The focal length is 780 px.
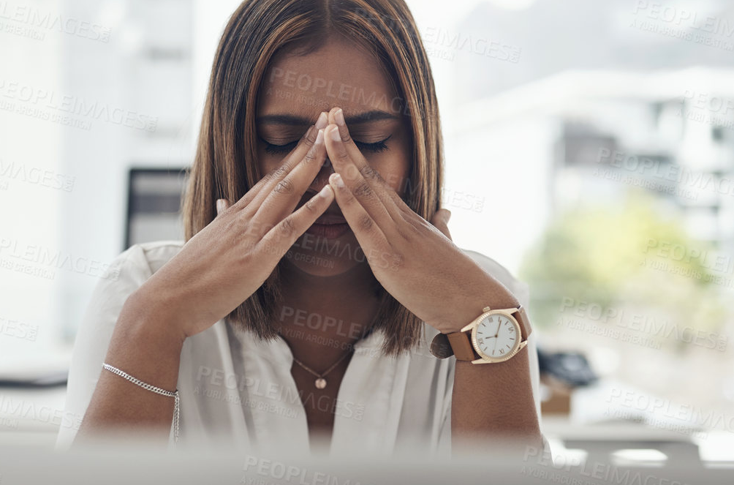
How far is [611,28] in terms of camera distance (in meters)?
3.62

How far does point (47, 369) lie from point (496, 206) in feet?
7.56

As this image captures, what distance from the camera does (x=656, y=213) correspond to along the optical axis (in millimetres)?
3749

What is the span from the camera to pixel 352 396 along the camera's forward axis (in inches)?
44.7

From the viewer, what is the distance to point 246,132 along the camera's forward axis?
41.9 inches

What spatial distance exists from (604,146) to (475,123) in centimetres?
63

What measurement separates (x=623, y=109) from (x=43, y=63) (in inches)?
123

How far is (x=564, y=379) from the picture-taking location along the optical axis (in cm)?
238

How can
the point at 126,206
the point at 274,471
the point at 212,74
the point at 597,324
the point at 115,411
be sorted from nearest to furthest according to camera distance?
the point at 274,471 → the point at 115,411 → the point at 212,74 → the point at 126,206 → the point at 597,324

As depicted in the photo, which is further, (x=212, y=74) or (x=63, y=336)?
(x=63, y=336)

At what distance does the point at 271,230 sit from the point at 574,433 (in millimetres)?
1101

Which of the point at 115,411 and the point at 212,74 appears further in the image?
the point at 212,74

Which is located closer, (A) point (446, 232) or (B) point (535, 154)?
(A) point (446, 232)

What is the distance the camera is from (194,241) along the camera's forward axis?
37.6 inches

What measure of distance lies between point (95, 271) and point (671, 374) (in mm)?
2784

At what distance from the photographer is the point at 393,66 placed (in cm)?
111

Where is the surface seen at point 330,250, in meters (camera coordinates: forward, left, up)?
(1.14, 0.06, -0.01)

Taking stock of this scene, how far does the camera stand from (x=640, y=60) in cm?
367

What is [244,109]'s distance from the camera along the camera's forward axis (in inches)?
41.7

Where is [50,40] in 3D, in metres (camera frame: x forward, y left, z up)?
(4.33, 1.79, 1.14)

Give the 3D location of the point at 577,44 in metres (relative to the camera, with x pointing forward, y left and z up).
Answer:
(3.65, -0.96, 0.91)

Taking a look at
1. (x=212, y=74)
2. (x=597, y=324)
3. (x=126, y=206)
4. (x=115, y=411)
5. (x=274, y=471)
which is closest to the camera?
(x=274, y=471)

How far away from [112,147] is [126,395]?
349 centimetres
